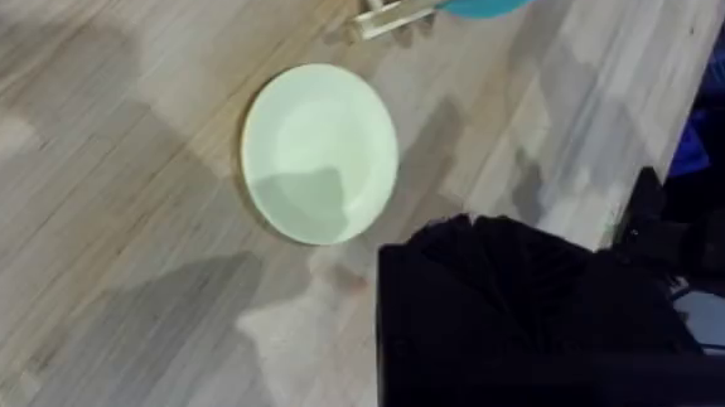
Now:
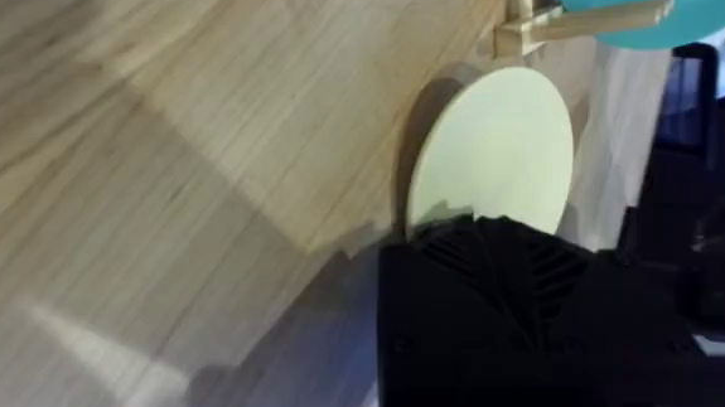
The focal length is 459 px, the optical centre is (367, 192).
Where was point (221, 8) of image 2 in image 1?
[65, 45]
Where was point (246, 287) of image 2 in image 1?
[102, 198]
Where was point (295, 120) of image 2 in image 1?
[130, 102]
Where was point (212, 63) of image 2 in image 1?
[62, 75]
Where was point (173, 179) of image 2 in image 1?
[42, 136]
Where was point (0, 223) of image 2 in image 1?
out of view
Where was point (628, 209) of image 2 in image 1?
[640, 170]
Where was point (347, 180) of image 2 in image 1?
[184, 138]
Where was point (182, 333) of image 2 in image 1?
[57, 218]
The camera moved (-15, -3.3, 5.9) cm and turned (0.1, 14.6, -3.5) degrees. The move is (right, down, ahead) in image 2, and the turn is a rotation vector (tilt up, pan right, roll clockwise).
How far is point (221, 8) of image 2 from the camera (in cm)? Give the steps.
Same point in image 1: (65, 45)
Lens distortion: small
With the camera's turn undone = (65, 45) rotated by (-0.1, -14.6, 3.5) degrees = (-128, -16)
Parallax in x = -128 − 221 = -349 px
Pixels from centre = -128 − 367 = -495 px
Depth = (focal length × move right − pixels from centre × move ahead) ÷ parallax = (459 × (-15) − (-495) × 5.9) ÷ (-349) = (-6885 − (-2920.5)) ÷ (-349) = -3964.5 ÷ (-349) = 11.4 cm
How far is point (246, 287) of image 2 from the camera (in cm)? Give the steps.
Same point in image 1: (102, 198)
Lens distortion: small
With the camera's turn undone = (102, 198) rotated by (-0.1, -14.6, 3.5) degrees = (-85, 176)
Parallax in x = -85 − 246 = -331 px
Pixels from centre = -85 − 367 = -452 px
Depth = (focal length × move right − pixels from centre × move ahead) ÷ parallax = (459 × (-15) − (-452) × 5.9) ÷ (-331) = (-6885 − (-2666.8)) ÷ (-331) = -4218.2 ÷ (-331) = 12.7 cm
